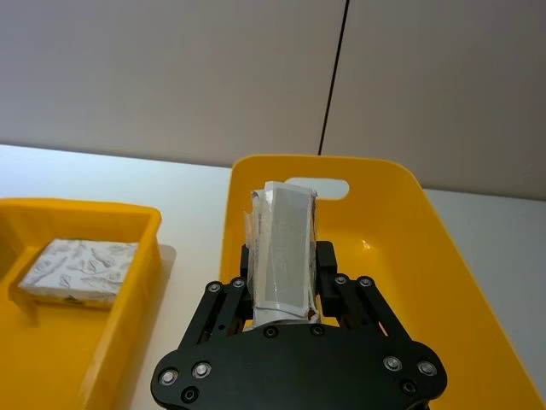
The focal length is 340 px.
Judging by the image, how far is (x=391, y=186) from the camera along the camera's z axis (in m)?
0.361

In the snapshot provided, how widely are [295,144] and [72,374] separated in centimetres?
36.0

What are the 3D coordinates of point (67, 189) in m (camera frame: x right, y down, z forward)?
(-0.285, -0.021, 0.458)

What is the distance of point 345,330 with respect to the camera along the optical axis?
0.394 ft

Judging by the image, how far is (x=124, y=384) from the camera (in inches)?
11.27

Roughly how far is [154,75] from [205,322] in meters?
0.379

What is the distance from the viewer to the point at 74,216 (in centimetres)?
34.5

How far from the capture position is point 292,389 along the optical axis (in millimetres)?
100

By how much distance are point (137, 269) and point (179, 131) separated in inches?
9.75

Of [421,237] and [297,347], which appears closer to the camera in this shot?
[297,347]

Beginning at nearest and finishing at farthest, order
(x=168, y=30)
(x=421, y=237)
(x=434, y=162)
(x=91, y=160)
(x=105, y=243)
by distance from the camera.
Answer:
(x=421, y=237) < (x=105, y=243) < (x=168, y=30) < (x=434, y=162) < (x=91, y=160)

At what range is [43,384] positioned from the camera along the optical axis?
0.275 meters

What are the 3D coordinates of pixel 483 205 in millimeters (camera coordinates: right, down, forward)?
(309, 1, 491)

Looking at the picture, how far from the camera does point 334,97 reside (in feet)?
1.363

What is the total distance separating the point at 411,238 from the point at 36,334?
1.194 ft

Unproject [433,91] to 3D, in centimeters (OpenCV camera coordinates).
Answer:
(19.1, -13.5, 39.8)

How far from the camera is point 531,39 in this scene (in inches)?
13.83

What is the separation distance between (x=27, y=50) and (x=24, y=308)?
1.037 feet

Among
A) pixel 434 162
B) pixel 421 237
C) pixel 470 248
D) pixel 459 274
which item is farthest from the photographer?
pixel 434 162

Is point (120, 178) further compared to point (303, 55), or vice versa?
point (120, 178)

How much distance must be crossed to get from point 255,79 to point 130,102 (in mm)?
178

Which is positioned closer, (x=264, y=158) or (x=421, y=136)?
(x=264, y=158)

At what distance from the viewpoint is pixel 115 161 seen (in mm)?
510
